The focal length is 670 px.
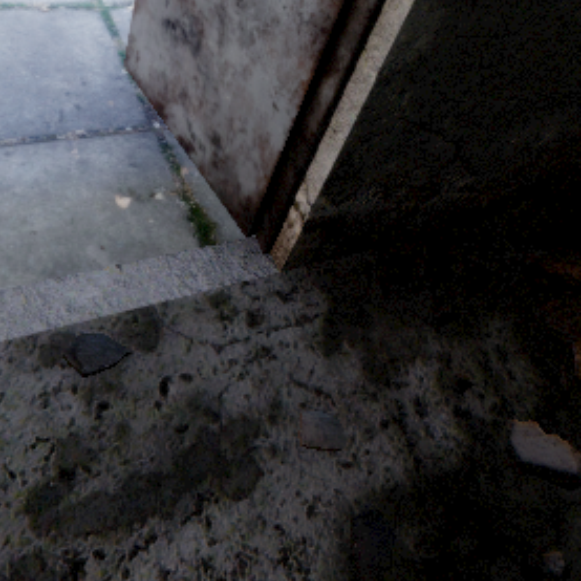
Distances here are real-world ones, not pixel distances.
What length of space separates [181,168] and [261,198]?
2.05 feet

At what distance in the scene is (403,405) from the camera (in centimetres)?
270

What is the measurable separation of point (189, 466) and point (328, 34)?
1459mm

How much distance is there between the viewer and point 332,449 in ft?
8.21

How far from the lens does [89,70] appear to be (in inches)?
130

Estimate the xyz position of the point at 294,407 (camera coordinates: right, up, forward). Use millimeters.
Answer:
(17, -390, 2562)

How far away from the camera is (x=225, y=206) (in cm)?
295

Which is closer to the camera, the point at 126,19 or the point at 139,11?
the point at 139,11

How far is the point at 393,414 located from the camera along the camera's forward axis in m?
2.67

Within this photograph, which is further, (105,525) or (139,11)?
(139,11)

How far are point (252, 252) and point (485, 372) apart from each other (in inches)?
42.6

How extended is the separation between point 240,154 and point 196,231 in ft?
1.46

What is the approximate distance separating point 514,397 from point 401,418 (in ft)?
1.77

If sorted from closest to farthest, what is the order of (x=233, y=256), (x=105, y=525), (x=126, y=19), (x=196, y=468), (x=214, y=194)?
(x=105, y=525) → (x=196, y=468) → (x=233, y=256) → (x=214, y=194) → (x=126, y=19)

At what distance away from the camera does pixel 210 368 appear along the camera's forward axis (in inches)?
100

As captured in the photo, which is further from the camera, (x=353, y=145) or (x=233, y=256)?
(x=233, y=256)

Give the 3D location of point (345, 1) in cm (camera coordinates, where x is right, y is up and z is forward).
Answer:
(17, 89, 193)

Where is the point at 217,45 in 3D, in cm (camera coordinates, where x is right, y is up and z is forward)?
(-30, 98, 255)

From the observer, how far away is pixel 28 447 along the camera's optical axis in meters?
2.23

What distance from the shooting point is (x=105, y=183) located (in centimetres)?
297

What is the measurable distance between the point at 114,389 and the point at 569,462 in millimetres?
1737

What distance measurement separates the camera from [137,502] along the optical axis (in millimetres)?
2245

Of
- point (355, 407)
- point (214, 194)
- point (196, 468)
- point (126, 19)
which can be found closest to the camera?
point (196, 468)
